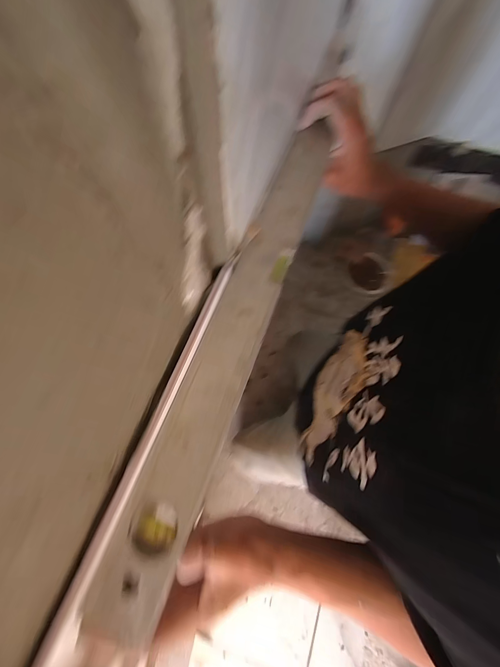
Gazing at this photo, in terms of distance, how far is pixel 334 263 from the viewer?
1180 millimetres

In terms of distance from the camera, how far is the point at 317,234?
3.735 feet

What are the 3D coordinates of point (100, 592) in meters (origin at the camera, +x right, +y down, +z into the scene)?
(-0.098, 0.169, 0.186)

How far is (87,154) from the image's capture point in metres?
0.09

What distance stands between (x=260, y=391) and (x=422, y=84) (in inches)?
38.03

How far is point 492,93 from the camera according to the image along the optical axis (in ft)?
2.47

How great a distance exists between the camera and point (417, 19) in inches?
22.38

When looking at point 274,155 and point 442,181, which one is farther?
point 442,181

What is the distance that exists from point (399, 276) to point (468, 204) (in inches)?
31.04

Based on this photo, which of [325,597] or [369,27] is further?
[369,27]

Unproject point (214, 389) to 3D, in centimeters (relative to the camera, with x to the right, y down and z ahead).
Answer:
(-2.9, 4.6, 23.5)

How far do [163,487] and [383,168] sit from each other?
1.461ft

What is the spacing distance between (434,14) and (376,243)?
702 millimetres

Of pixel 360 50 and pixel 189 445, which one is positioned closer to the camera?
pixel 189 445

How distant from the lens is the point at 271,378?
3.213ft

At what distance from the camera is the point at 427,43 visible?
0.64 metres

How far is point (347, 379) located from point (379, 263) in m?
1.02

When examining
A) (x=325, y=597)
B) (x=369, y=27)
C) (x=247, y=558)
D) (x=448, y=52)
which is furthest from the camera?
(x=448, y=52)

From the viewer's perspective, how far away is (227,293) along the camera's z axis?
25.9 centimetres

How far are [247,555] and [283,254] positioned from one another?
0.874ft

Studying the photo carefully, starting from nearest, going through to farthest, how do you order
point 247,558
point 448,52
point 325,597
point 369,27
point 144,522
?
point 144,522 < point 247,558 < point 325,597 < point 369,27 < point 448,52

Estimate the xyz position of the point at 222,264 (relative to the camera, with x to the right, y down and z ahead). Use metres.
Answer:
(-0.025, -0.064, 0.263)

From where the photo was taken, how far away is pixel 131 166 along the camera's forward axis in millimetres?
113
